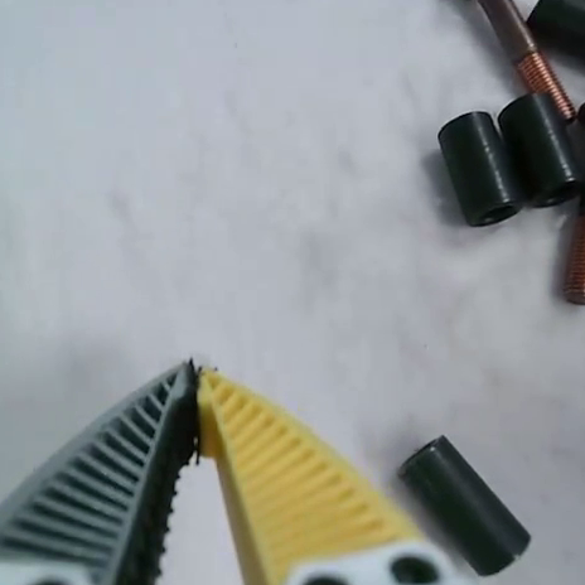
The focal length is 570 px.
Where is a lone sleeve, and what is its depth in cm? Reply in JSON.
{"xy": [460, 504], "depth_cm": 15.2}
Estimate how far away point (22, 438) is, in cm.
18.7
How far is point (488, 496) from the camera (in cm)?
15.3
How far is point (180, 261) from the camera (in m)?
0.200
